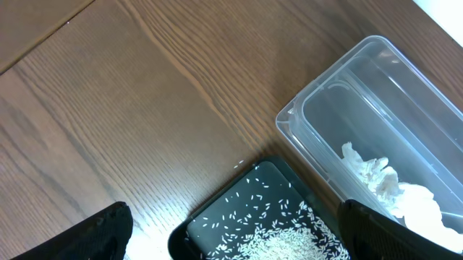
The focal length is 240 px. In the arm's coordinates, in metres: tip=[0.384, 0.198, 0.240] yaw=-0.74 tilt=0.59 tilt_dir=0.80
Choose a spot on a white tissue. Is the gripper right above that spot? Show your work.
White tissue: at (407, 201)
Spot straight below the gripper: (228, 175)
Error right in the image ≈ 0.229 m
Error up in the image ≈ -0.029 m
Image right, in the arm's axes = (cos(yaw), sin(yaw)) = (cos(-0.74), sin(-0.74)) = (0.738, -0.674)
Image up, in the arm's axes = (-sin(yaw), cos(yaw)) = (0.674, 0.738)
Move = error right * image right + error up * image up = 0.229 * (0.738, -0.674) + (-0.029) * (0.674, 0.738) = (0.149, -0.176) m
Goal = tip + move = (0.384, 0.198) + (0.149, -0.176) = (0.533, 0.022) m
Length of the move = sqrt(0.149^2 + (-0.176)^2) = 0.231 m
Lined up (within 0.02 m)? 0.231 >= 0.02, so no
